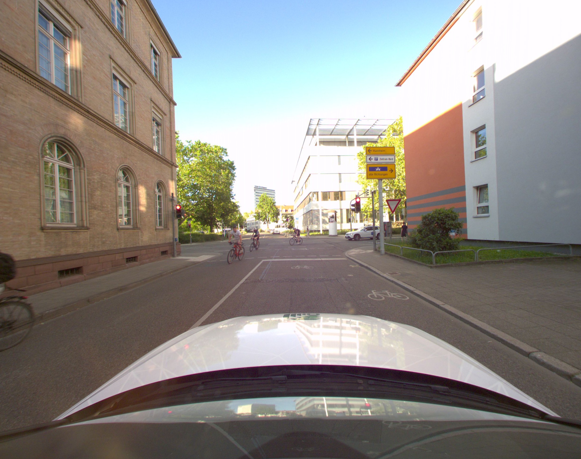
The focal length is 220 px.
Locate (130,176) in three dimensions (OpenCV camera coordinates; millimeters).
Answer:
(-7482, -2461, 10884)

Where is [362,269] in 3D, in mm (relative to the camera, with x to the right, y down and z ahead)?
(2754, 1495, 8393)

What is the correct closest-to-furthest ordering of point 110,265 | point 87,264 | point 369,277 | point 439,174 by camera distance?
point 369,277
point 87,264
point 110,265
point 439,174

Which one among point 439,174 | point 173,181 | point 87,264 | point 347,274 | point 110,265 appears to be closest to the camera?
point 347,274

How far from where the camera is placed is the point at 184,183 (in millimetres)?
28745

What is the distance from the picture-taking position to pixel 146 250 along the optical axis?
11.6m

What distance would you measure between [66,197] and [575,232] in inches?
672

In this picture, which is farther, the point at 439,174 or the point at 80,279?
the point at 439,174

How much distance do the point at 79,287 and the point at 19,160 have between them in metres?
3.65

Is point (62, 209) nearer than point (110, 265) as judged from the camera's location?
Yes

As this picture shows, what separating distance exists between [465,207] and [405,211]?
674 cm

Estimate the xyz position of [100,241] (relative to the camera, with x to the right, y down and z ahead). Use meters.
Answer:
(-7.12, 0.43, 8.76)

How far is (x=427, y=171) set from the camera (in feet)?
47.1

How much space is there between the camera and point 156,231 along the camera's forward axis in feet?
41.8

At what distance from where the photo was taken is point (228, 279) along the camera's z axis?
289 inches

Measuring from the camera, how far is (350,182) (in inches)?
1863

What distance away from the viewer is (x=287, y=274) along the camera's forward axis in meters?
7.68

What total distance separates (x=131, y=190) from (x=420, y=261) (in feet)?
42.8

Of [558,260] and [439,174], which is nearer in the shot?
[558,260]

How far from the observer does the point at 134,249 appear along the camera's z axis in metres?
10.6

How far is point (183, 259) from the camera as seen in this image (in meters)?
13.7

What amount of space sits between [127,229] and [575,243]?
17147 millimetres

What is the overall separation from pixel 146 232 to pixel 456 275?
13.3 m
